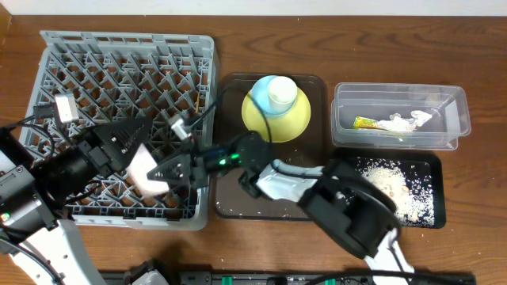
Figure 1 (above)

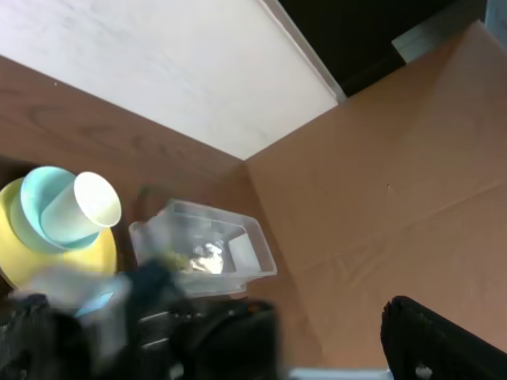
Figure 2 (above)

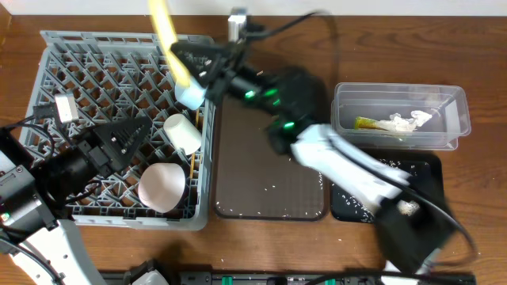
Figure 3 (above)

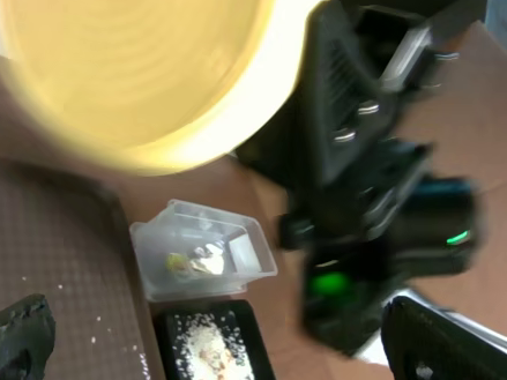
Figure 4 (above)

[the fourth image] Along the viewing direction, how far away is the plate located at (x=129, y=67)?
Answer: Estimated at 16.3 centimetres.
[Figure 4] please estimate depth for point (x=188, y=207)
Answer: 63.3 centimetres.
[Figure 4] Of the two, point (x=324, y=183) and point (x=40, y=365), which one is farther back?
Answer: I'd go with point (x=324, y=183).
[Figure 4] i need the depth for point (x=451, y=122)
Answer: Close to 103.2 centimetres.
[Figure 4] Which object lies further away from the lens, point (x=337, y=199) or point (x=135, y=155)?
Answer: I think point (x=337, y=199).
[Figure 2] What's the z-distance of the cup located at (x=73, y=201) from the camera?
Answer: Its depth is about 43.0 centimetres.
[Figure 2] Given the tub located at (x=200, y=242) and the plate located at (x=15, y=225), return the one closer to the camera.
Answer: The nearer one is the plate.
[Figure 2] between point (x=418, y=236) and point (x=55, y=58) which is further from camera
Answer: Farther: point (x=418, y=236)
